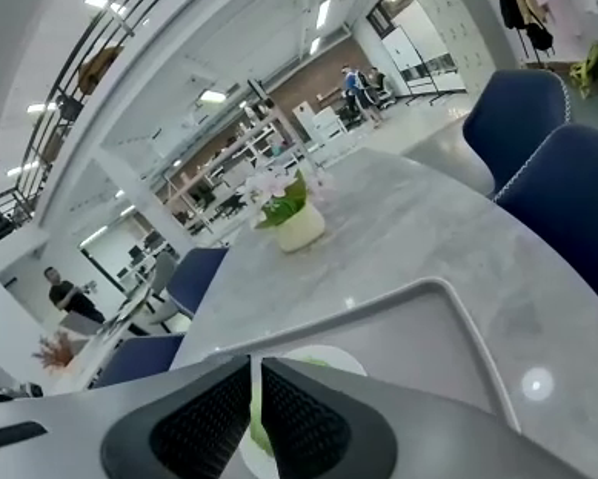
need distance the vegetable seen at column 259, row 435 to the surface at column 383, row 169
Use meters.

0.642 m.

Judge whether the vegetable seen at column 259, row 435 lies more than 0.07 m away from the camera. (yes/no)

Yes.

How far away does the surface at column 383, row 169 sit from the point where this was shot? Use meters.

0.625 m.

distance camera the surface at column 156, row 46
Use meters.

1.743 m.

